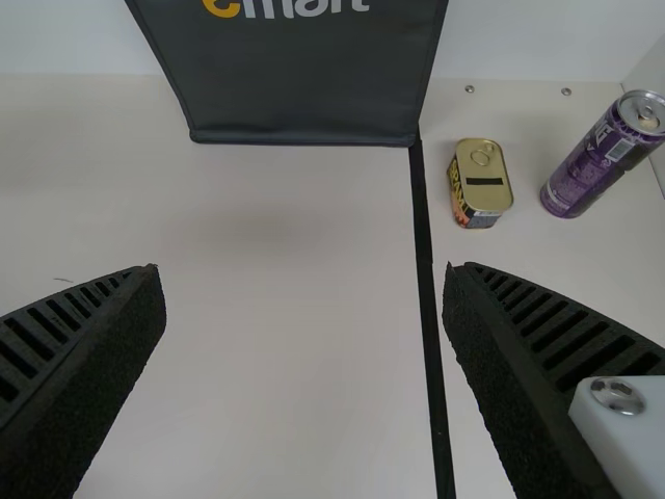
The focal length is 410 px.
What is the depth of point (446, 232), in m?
0.488
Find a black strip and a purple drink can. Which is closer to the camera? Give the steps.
Black strip: pixel (419, 187), depth ≈ 51.4 cm
Purple drink can: pixel (629, 130), depth ≈ 36.7 cm
Depths: 36.7 < 51.4
Closer to the camera: purple drink can
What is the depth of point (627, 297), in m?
0.458
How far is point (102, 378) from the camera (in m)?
0.082
